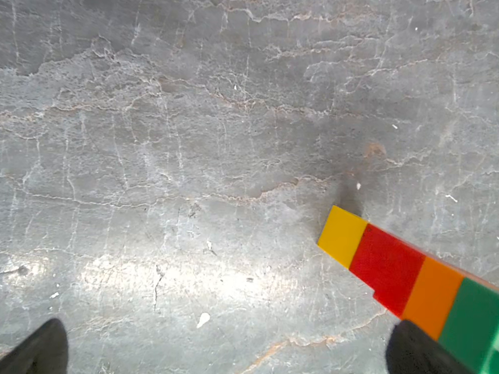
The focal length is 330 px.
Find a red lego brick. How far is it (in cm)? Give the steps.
Position in the image: (388, 261)
Edges: (374, 291), (399, 240)
Size in pixels = √((399 - 374)² + (291 - 240)²) = 57 px
True size ≈ 3.0 cm
Depth = focal length × true size / size in pixels = 330 × 3.0 / 57 = 17.4 cm
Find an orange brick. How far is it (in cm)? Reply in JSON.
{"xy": [438, 280], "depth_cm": 15.1}
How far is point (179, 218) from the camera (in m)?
0.218
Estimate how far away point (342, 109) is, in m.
0.246
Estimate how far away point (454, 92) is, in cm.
27.8
